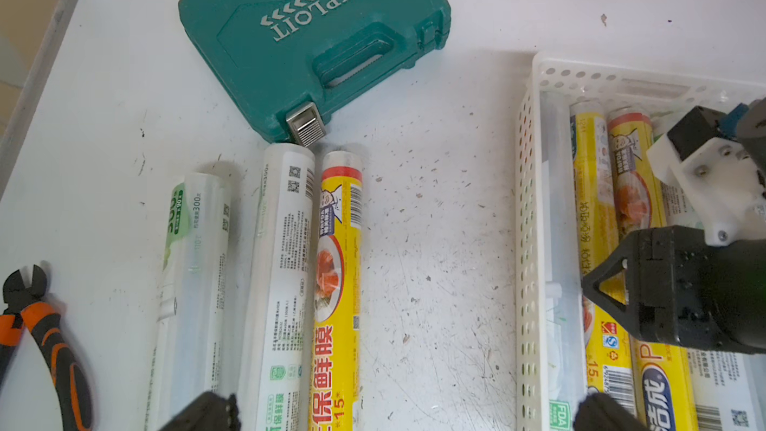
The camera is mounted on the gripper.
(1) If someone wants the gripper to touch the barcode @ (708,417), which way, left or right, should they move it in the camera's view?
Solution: right
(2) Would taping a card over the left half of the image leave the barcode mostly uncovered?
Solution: yes
